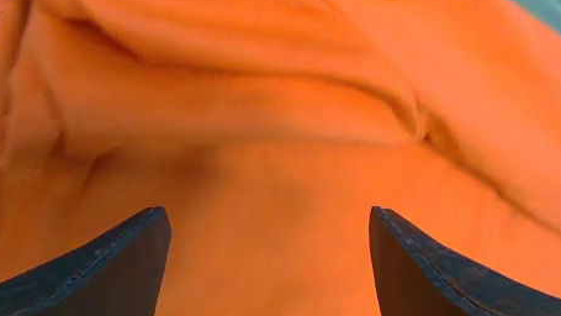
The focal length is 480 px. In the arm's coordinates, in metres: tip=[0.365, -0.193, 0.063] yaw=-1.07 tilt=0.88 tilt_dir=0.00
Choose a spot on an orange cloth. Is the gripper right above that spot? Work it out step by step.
Orange cloth: at (254, 48)
Where the gripper would land: (216, 194)
Error right in the image ≈ 0.005 m
Error up in the image ≈ 0.053 m
Image right, in the arm's axes = (cos(yaw), sin(yaw)) = (cos(-1.07), sin(-1.07)) = (0.480, -0.877)
Image up, in the arm's axes = (-sin(yaw), cos(yaw)) = (0.877, 0.480)
Move = error right · image right + error up · image up = 0.005 · (0.480, -0.877) + 0.053 · (0.877, 0.480) = (0.049, 0.021) m
Goal = tip + move = (0.365, -0.193) + (0.049, 0.021) = (0.414, -0.172) m
Length of the move = √(0.049² + 0.021²) = 0.053 m
Lined up (within 0.02 m)? 0.053 ≥ 0.02, so no
